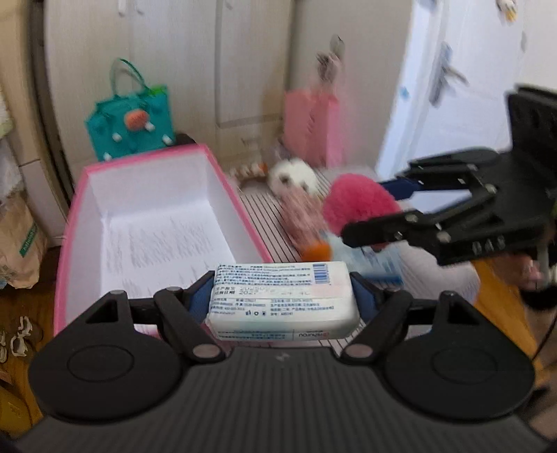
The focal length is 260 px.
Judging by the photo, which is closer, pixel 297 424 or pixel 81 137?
pixel 297 424

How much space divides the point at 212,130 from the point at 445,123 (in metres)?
0.997

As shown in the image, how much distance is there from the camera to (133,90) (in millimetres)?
809

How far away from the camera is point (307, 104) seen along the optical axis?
94.9 centimetres

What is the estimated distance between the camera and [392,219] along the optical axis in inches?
5.83

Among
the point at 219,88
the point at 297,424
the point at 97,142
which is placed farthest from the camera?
the point at 219,88

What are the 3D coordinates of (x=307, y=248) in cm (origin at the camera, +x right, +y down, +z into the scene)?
(3.5, 4.6, 35.5)

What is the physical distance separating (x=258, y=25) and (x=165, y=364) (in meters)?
1.217

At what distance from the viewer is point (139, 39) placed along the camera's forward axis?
696 millimetres

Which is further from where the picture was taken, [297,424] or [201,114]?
[201,114]

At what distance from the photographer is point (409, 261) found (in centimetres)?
38.8

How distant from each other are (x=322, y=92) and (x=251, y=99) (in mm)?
369

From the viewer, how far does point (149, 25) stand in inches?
26.99

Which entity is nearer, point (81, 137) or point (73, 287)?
point (73, 287)

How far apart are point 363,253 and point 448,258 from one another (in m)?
0.256

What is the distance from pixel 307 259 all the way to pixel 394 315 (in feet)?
0.887

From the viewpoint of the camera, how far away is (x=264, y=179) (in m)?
0.478

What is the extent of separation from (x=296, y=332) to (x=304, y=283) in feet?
0.089

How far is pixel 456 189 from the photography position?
0.177 m

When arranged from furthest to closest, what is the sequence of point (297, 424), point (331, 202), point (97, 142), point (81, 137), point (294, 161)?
point (81, 137), point (97, 142), point (294, 161), point (331, 202), point (297, 424)

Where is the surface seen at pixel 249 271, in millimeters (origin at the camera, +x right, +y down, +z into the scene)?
(-18, 31, 143)

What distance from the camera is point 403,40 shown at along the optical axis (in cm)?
56.3

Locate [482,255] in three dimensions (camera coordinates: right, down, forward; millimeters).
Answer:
(106, 21, 105)
